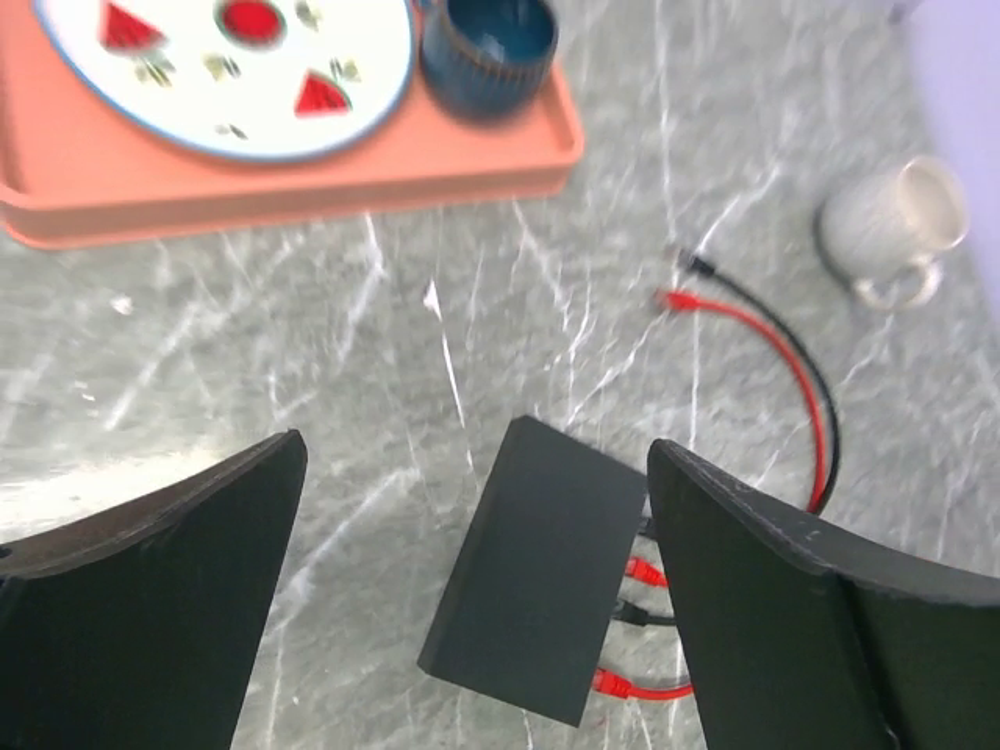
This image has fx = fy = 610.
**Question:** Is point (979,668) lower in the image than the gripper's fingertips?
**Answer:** Yes

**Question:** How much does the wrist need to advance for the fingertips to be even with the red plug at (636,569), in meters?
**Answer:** 0.079 m

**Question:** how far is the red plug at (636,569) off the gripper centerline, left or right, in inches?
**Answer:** Right: 3.8 in

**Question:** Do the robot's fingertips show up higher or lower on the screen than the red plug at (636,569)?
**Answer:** Higher

